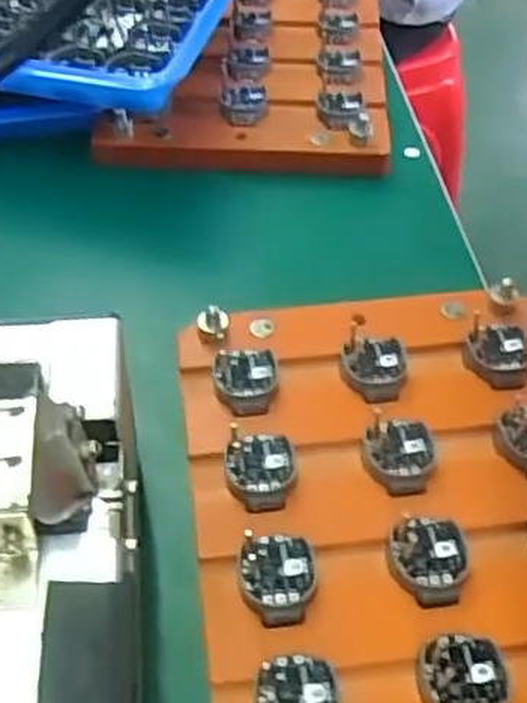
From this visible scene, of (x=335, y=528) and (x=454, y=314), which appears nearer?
(x=335, y=528)

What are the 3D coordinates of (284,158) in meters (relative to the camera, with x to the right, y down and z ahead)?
(0.011, -0.097, 0.420)

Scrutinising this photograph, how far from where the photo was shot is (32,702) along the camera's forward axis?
188 millimetres

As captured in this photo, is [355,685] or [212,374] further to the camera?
[212,374]

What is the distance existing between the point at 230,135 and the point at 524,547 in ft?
0.812

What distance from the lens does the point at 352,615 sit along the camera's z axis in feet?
0.882

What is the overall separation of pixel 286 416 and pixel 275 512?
4.0 centimetres

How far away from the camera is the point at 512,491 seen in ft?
0.974

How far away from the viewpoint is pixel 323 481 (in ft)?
0.982

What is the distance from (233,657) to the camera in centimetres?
25.9

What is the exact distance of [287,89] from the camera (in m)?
0.451

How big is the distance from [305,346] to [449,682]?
0.136 m

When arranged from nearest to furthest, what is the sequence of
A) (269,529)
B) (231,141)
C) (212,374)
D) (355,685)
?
(355,685) → (269,529) → (212,374) → (231,141)

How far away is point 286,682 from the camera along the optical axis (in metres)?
0.252

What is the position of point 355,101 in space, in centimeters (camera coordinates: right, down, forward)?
(4.8, -13.1, 43.8)

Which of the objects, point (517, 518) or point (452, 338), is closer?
point (517, 518)

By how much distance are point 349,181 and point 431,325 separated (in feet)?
0.379

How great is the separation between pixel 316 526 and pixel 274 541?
1.7 cm

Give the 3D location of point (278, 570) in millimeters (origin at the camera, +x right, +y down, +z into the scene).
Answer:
(5, 71, 274)

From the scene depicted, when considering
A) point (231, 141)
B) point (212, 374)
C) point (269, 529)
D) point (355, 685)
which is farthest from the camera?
point (231, 141)

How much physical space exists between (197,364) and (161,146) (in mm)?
142

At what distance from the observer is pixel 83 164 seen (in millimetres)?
422

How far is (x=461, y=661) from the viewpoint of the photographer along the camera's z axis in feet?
0.841
